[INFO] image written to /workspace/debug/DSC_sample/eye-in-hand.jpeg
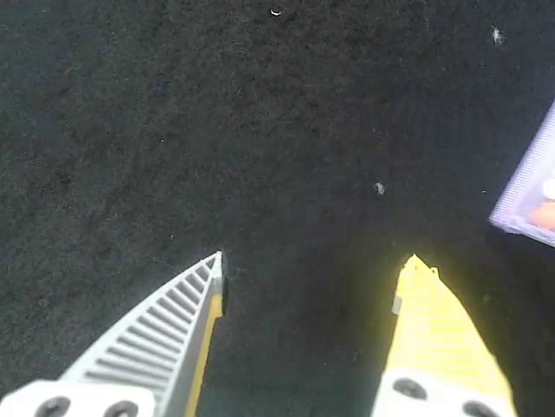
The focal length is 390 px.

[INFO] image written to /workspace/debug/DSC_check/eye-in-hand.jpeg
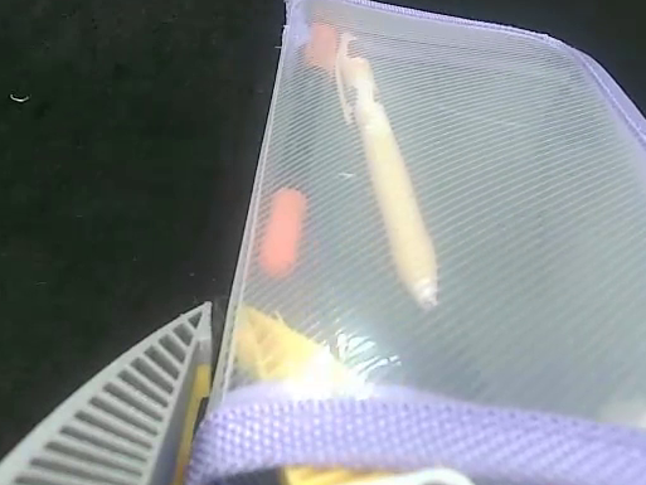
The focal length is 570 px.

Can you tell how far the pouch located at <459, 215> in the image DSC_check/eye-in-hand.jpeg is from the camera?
Roughly 0.23 metres

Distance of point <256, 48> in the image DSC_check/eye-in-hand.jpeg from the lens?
Roughly 0.24 metres

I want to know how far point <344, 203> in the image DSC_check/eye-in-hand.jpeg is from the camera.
Roughly 0.22 metres

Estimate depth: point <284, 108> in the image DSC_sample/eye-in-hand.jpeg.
Roughly 0.24 metres

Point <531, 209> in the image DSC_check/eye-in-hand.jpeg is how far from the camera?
Roughly 0.24 metres

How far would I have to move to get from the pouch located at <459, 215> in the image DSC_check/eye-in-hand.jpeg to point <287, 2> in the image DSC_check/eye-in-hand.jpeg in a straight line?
Roughly 0.12 metres

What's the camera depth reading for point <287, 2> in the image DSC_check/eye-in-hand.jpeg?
Roughly 0.24 metres

